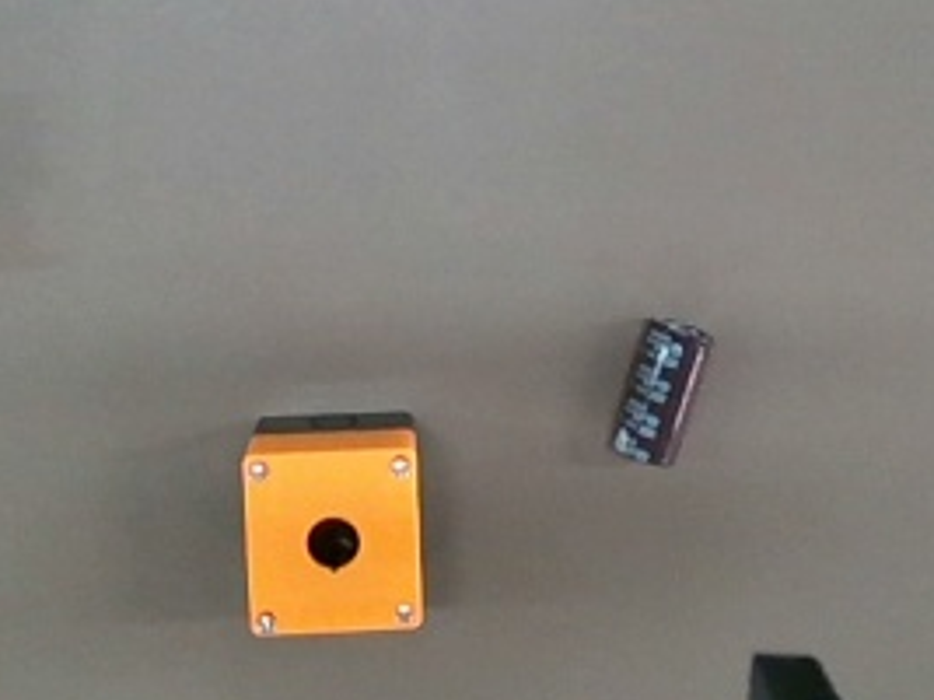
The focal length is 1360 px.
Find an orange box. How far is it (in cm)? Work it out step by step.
Pixel: (330, 484)
Opposite edges: (245, 528), (416, 521)
Span in pixels = √((416 - 245)² + (528 - 521)²) = 171 px
Actual span ≈ 7.1 cm
Depth = focal length · actual span / span in pixels = 1360 · 7.1 / 171 = 56.5 cm
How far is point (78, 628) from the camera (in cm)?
62.5
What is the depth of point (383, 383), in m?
0.620
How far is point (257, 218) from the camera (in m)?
0.609
